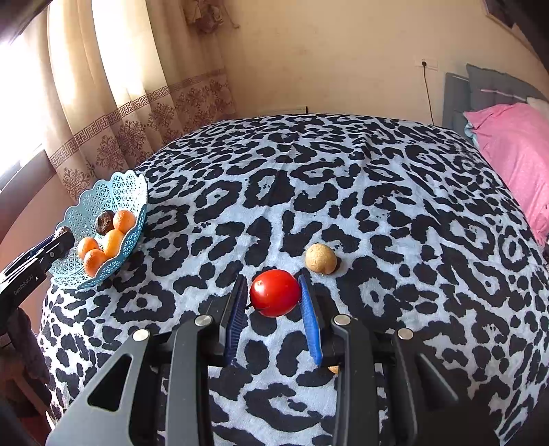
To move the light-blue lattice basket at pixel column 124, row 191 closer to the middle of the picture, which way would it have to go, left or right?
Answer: Right
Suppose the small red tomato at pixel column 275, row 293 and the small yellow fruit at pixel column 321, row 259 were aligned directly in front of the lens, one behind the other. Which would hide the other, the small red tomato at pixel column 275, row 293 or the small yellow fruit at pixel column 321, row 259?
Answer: The small red tomato
